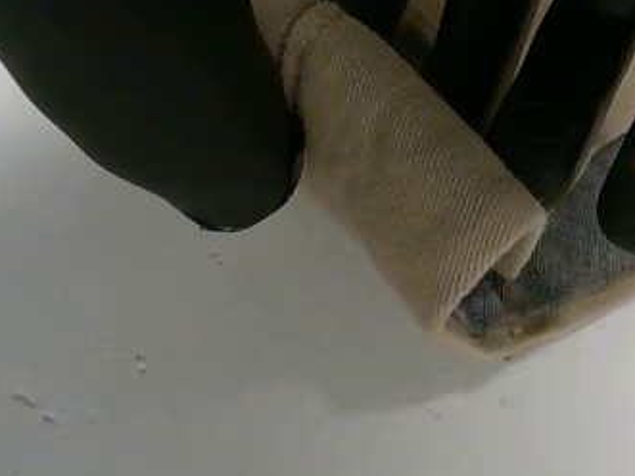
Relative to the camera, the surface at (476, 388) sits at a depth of 5.7 inches.
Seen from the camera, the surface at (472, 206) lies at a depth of 4.0 inches.
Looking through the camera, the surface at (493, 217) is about 4.0 inches away.
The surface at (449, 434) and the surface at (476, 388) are 0.4 inches apart.
